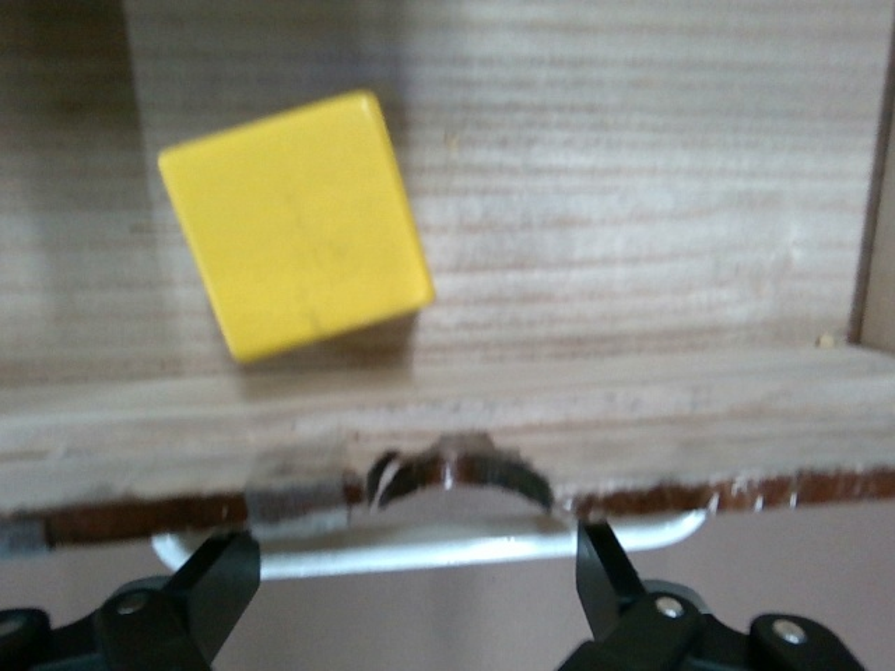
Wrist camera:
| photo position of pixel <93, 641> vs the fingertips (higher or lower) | lower |
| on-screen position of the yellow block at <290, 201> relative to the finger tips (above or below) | above |
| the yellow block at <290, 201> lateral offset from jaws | 24mm to the left |
